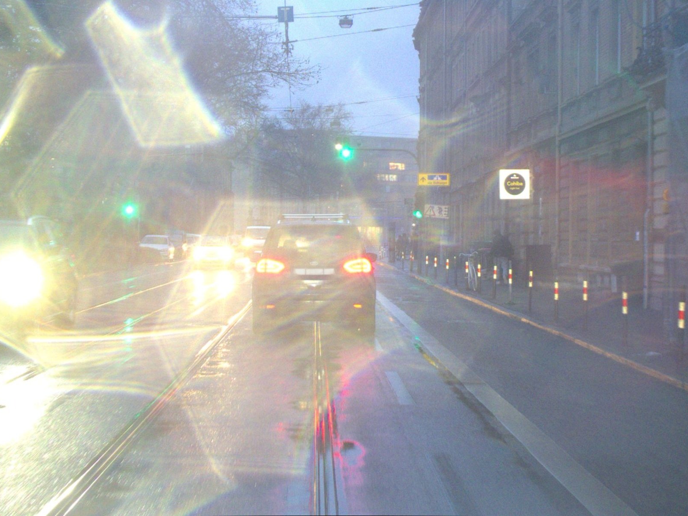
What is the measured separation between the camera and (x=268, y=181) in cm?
2839

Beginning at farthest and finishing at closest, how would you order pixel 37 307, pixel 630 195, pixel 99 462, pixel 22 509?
pixel 630 195, pixel 37 307, pixel 99 462, pixel 22 509

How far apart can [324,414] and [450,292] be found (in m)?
41.4

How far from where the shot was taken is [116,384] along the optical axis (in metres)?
14.3

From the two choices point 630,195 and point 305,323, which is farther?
point 630,195

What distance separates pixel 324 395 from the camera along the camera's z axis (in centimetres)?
2096

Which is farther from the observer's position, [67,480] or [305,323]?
[305,323]

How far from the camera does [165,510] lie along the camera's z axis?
8001mm

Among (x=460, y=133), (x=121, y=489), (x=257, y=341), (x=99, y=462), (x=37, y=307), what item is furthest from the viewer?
(x=460, y=133)

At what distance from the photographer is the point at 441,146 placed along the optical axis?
61.7 meters

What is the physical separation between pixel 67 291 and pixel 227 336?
2.50 m

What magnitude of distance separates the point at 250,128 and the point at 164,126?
1.63 meters

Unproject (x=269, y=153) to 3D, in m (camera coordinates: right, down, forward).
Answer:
(-1.44, -2.00, 28.33)

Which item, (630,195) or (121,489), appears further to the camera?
(630,195)

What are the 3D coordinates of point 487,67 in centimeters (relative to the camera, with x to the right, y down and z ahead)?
(598, -785, 6126)

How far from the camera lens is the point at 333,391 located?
21.0 m

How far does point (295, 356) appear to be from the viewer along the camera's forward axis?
20950mm

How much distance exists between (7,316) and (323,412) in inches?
183

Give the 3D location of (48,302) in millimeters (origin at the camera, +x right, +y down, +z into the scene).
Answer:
(-3916, 582, 19492)

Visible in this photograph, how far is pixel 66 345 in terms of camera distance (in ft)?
63.6

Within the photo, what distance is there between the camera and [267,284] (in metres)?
20.9

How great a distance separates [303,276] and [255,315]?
88cm

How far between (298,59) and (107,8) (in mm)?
14089
